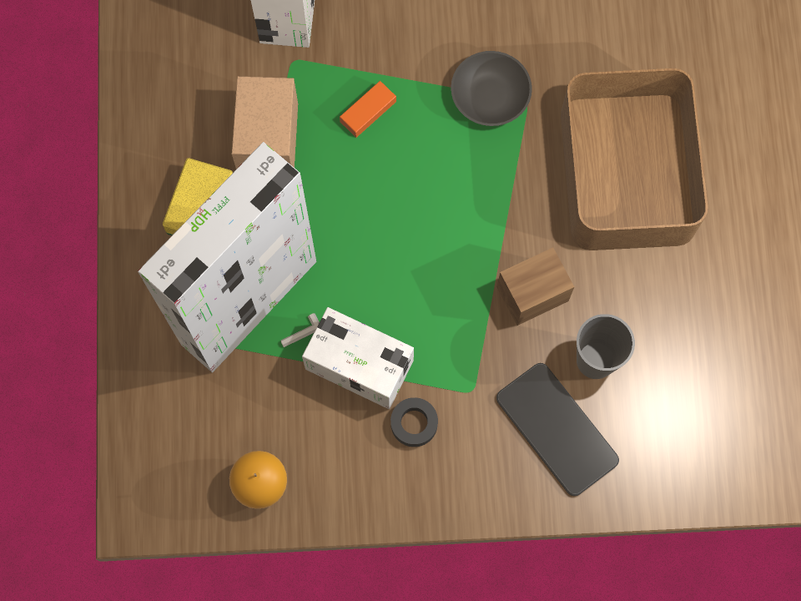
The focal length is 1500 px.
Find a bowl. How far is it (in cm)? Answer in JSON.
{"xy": [491, 88], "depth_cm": 191.9}
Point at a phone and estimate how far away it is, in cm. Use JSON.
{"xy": [557, 429], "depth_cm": 179.8}
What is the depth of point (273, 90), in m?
1.83
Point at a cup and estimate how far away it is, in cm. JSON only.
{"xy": [603, 345], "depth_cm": 183.0}
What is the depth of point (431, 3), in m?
1.96
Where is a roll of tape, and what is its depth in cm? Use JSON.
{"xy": [421, 408], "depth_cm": 179.4}
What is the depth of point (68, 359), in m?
2.46
